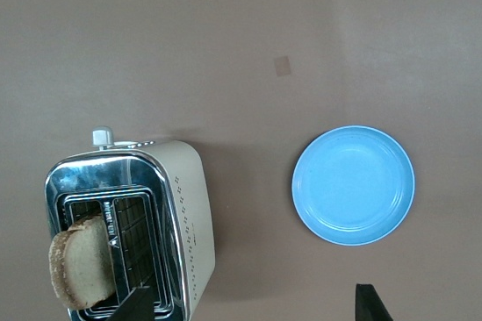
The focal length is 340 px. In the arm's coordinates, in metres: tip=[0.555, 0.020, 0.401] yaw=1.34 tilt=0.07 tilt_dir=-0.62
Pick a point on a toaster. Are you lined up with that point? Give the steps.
Toaster: at (192, 203)
Where the gripper would land: (278, 163)
Error right in the image ≈ -0.117 m
Error up in the image ≈ -0.039 m
Image right, in the arm's axes = (cos(yaw), sin(yaw)) = (cos(1.34), sin(1.34)) = (0.229, 0.973)
Image up, in the arm's axes = (-sin(yaw), cos(yaw)) = (-0.973, 0.229)
Move = error right * image right + error up * image up = -0.117 * (0.229, 0.973) + (-0.039) * (-0.973, 0.229) = (0.011, -0.123) m
Target = tip + move = (0.555, 0.020) + (0.011, -0.123) = (0.566, -0.103) m
Length of the move = sqrt(0.011^2 + (-0.123)^2) = 0.123 m
Lined up (within 0.02 m)? 0.123 >= 0.02, so no
